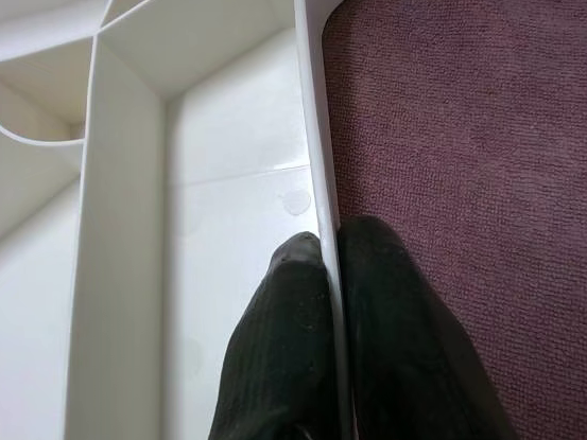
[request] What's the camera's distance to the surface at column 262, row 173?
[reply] From the viewpoint of this photo, the surface at column 262, row 173 is 0.142 m away.
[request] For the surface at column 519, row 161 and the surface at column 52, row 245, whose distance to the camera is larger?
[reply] Looking at the surface at column 519, row 161 and the surface at column 52, row 245, the one further back is the surface at column 52, row 245.
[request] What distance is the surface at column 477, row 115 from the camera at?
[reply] By my estimate, the surface at column 477, row 115 is 0.118 m from the camera.
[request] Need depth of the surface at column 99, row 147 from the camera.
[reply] By my estimate, the surface at column 99, row 147 is 0.130 m from the camera.
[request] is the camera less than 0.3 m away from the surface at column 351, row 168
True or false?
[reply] true
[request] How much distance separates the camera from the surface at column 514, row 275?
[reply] From where the picture was taken, the surface at column 514, row 275 is about 0.105 m away.
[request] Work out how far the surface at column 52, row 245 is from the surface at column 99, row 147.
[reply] Straight-line distance, the surface at column 52, row 245 to the surface at column 99, row 147: 0.058 m.
